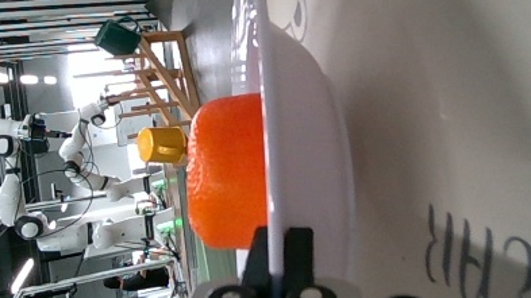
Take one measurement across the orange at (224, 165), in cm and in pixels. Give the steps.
Actual size ≈ 5.9 cm
Endpoints: (222, 98), (228, 248)
Size in the image = sqrt((228 - 222)^2 + (248 - 98)^2) = 150 px
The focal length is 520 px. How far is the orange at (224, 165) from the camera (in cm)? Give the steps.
Distance = focal length * actual size / size in the image = 520 * 5.9 / 150 = 20.5 cm
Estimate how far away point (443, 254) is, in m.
0.18
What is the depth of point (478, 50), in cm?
15.0
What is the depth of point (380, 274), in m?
0.23
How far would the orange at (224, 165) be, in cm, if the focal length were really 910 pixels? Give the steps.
Distance = focal length * actual size / size in the image = 910 * 5.9 / 150 = 35.8 cm
